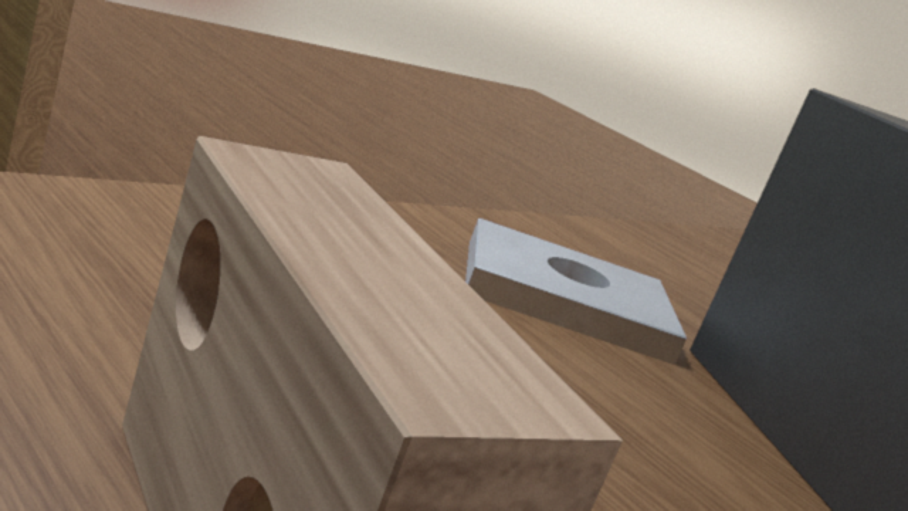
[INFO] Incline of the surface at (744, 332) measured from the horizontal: 90 degrees
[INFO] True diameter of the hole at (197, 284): 2.1 cm
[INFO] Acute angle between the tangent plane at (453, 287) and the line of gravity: 90 degrees
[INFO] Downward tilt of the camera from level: 18 degrees
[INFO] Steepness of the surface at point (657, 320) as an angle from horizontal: 1 degree
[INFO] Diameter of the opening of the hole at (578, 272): 2.3 cm
